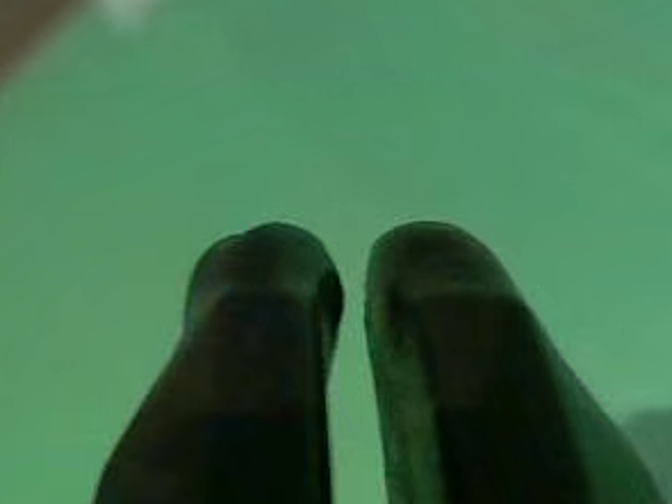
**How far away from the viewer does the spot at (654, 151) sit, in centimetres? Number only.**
23.7

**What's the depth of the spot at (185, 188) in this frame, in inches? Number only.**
12.2

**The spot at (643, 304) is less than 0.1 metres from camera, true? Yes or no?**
no

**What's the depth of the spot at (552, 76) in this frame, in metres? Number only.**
0.259

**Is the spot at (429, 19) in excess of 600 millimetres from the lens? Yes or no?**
no

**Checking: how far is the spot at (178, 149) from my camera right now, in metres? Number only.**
0.318

